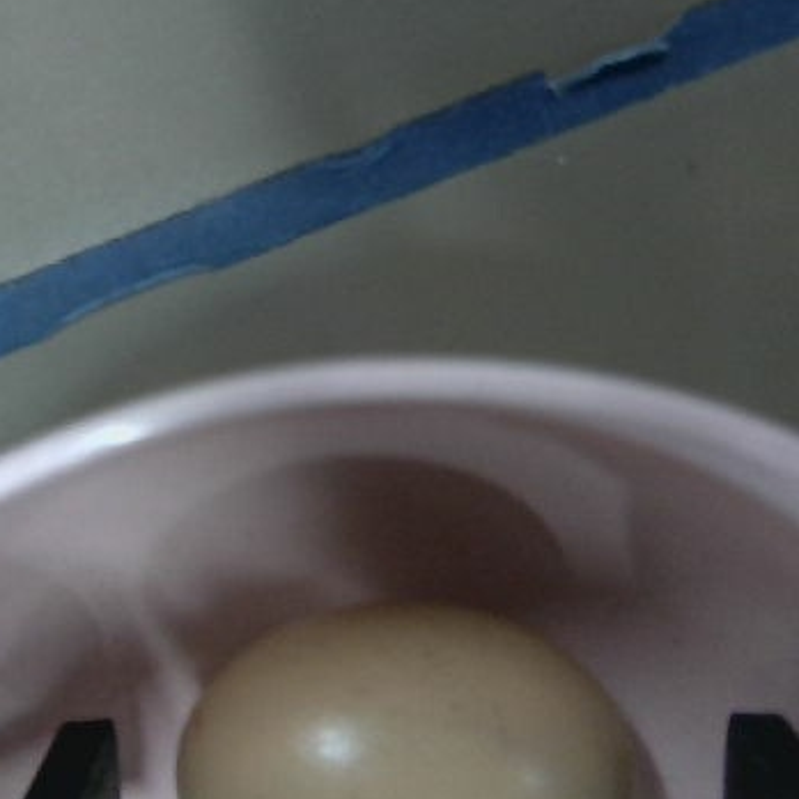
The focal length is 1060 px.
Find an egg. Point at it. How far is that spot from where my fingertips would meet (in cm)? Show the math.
Where the fingertips would meet: at (412, 752), depth: about 16.0 cm
Egg: at (386, 758), depth: about 12.8 cm
Ahead = object depth - fingertip depth = 12.8 - 16.0 = -3.2 cm
Right of the fingertips: about -0.5 cm
Down from the fingertips: about -1.1 cm
Straight-line distance = sqrt(ahead^2 + right^2 + down^2) = sqrt((-3.2)^2 + (-0.5)^2 + (-1.1)^2) = 3.4 cm
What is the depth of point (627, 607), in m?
0.158
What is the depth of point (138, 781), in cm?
15.6
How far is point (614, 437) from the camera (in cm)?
15.3
